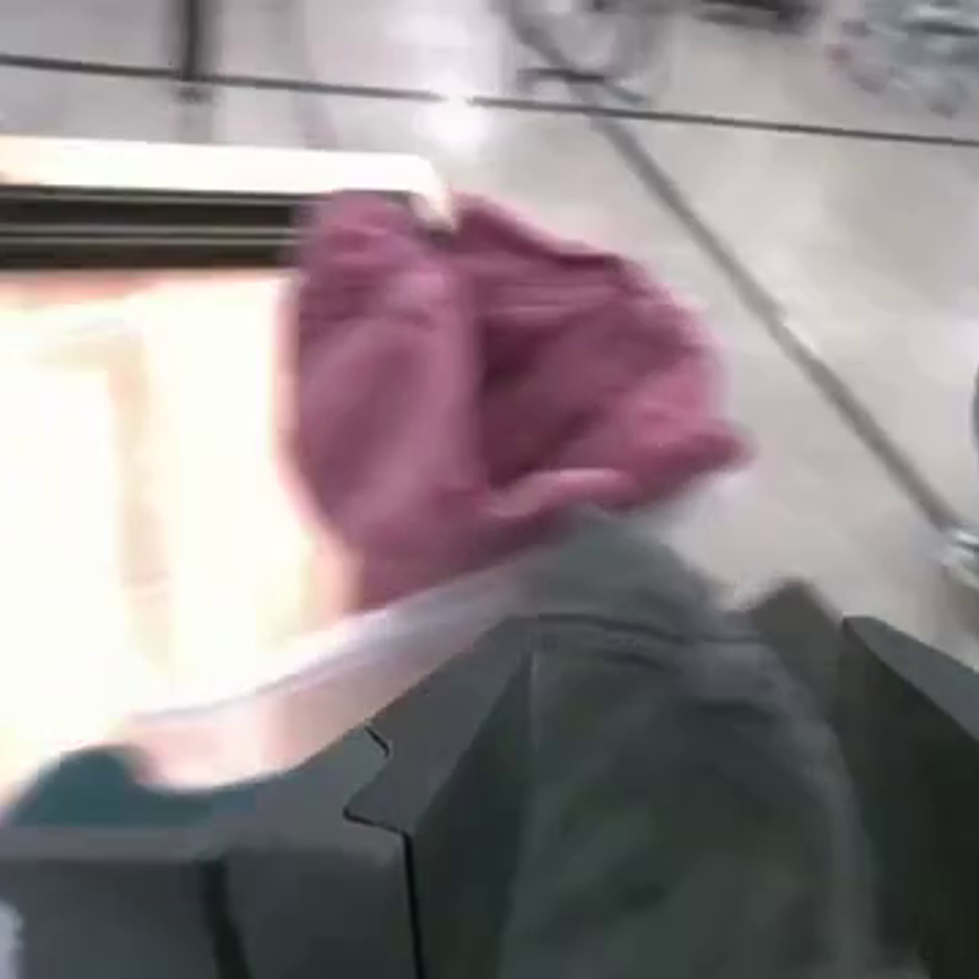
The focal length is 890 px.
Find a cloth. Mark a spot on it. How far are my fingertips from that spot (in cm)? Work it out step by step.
Where the fingertips would meet: pixel (693, 648), depth ≈ 10.9 cm
Cloth: pixel (504, 365), depth ≈ 36.5 cm
Ahead = object depth - fingertip depth = 36.5 - 10.9 = 25.6 cm
Right of the fingertips ≈ -5.3 cm
Down from the fingertips ≈ -7.3 cm
Distance = sqrt(ahead^2 + right^2 + down^2) = sqrt(25.6^2 + (-5.3)^2 + (-7.3)^2) = 27.1 cm
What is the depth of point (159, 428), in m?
0.509
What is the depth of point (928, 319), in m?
2.820
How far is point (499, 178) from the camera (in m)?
2.782
